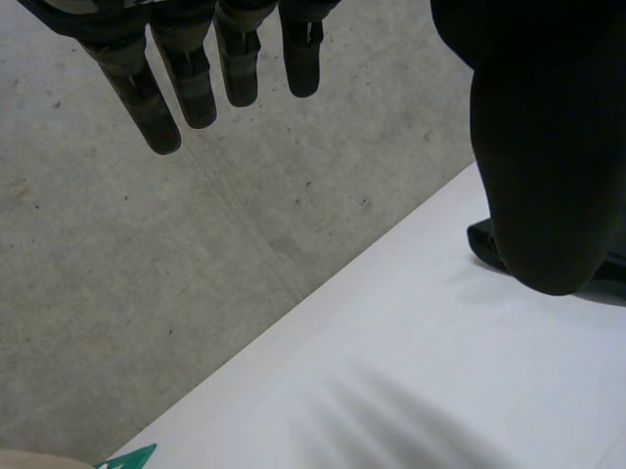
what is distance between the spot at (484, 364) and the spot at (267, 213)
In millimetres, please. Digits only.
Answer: 478
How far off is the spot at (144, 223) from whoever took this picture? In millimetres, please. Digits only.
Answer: 621
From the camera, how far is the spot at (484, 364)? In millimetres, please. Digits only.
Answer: 277
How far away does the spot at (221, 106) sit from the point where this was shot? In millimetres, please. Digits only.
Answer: 664
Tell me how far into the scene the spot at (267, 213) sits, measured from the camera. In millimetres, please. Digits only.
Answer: 687
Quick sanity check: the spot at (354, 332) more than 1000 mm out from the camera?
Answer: No
